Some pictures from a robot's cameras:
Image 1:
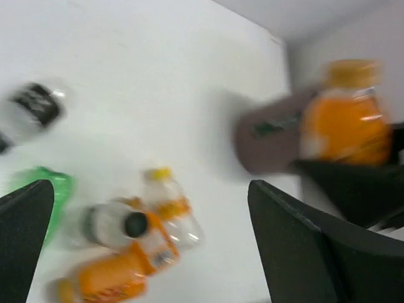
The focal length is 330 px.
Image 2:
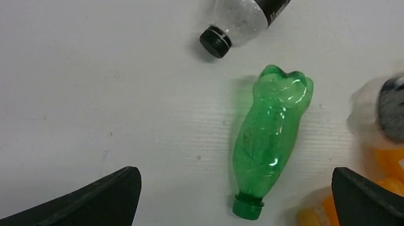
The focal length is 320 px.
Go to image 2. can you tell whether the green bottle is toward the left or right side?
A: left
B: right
B

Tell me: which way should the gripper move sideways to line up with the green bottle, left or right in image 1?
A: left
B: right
A

